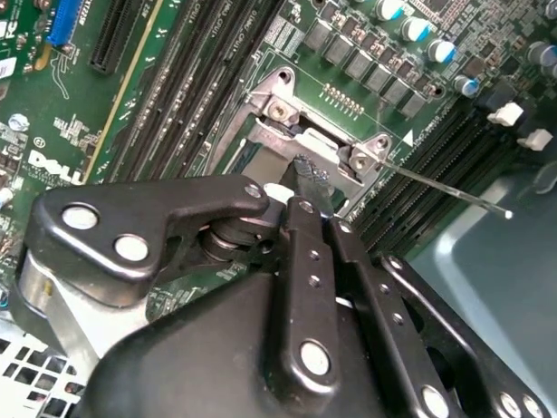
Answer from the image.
metal-framed socket position in the image	column 278, row 110
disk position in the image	Disk not found.
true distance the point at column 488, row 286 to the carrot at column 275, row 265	Carrot not found.
camera-to-grey case wall distance	168 mm.
the thin metal lever camera range	130 mm.
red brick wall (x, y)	Not in the image.
nearest to cam (the point at column 246, row 286|the point at column 102, row 376)	The point at column 102, row 376.
